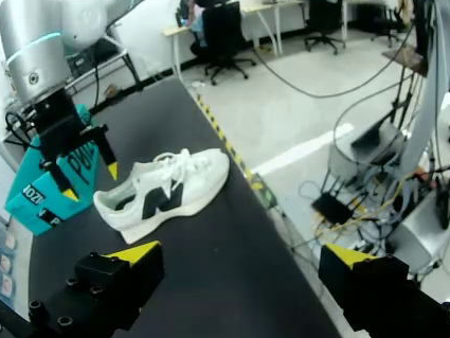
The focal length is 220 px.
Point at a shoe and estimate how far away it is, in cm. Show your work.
Location: (175, 185)
Edge pixels: (152, 162), (177, 215)
Span in the image = sqrt((177 - 152)**2 + (215 - 162)**2) = 59 px
Actual span ~ 11.5 cm
Depth = focal length * actual span / span in the image = 220 * 11.5 / 59 = 42.9 cm
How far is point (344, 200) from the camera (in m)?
1.060
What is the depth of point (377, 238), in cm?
87.4
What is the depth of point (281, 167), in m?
1.497
